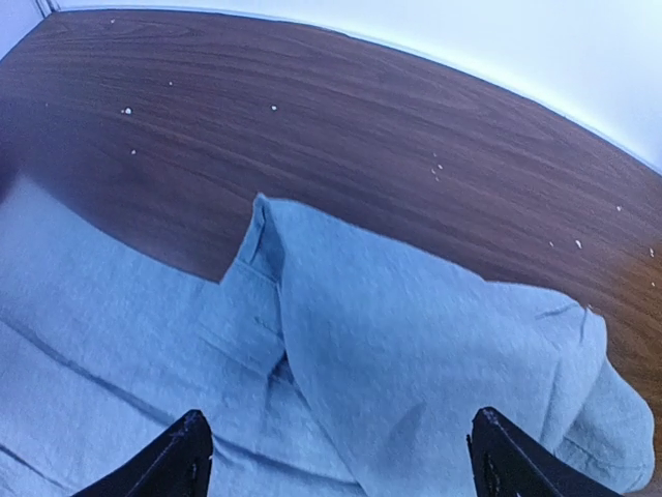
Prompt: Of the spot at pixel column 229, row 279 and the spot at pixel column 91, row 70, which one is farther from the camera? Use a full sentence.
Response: Of the two, the spot at pixel column 91, row 70 and the spot at pixel column 229, row 279, the farther is the spot at pixel column 91, row 70.

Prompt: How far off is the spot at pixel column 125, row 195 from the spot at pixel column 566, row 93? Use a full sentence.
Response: The spot at pixel column 566, row 93 and the spot at pixel column 125, row 195 sit about 0.451m from each other.

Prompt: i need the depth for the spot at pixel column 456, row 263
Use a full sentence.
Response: By my estimate, the spot at pixel column 456, row 263 is 0.230m from the camera.

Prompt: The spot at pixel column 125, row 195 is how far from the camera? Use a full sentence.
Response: The distance between the lens and the spot at pixel column 125, row 195 is 0.230m.

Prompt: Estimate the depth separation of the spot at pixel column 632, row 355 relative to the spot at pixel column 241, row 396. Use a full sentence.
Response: The depth of the spot at pixel column 632, row 355 minus the depth of the spot at pixel column 241, row 396 comes out to 0.027m.

